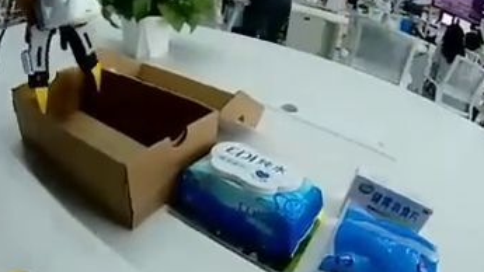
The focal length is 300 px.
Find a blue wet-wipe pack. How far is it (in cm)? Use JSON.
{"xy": [247, 196], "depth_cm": 28.8}
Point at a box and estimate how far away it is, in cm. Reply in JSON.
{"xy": [122, 140], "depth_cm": 45.0}
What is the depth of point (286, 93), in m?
0.687
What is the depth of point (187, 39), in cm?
105.7
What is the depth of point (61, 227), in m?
0.299
